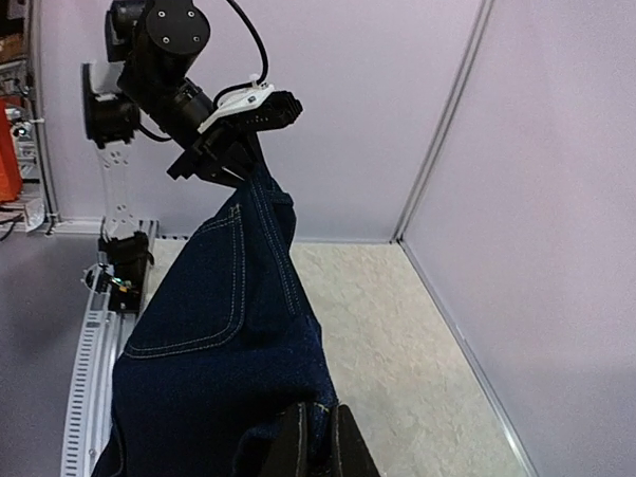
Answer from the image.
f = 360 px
1. Compute the depth of the point at column 61, row 343 in camera coordinates.
(A) 55.3 centimetres
(B) 110.7 centimetres
(A) 55.3 centimetres
2. the depth at the point at column 528, row 475?
(A) 53.8 centimetres
(B) 76.0 centimetres
(A) 53.8 centimetres
3. Now determine: the point at column 363, row 404 or the point at column 58, row 234, which is farther from the camera?
(A) the point at column 363, row 404
(B) the point at column 58, row 234
(B) the point at column 58, row 234
4. Distance of the point at column 93, row 121 from the lens?
(A) 89.6 centimetres
(B) 325.4 centimetres
(C) 47.0 centimetres
(D) 170.8 centimetres
(C) 47.0 centimetres
5. Using depth, how far is the point at column 528, row 475 from the point at column 317, row 273?
(A) 33.1 centimetres
(B) 68.6 centimetres
(B) 68.6 centimetres
6. Of the point at column 581, row 377 and the point at column 317, row 273, which lies nearer to the camera?
(A) the point at column 317, row 273
(B) the point at column 581, row 377
(B) the point at column 581, row 377
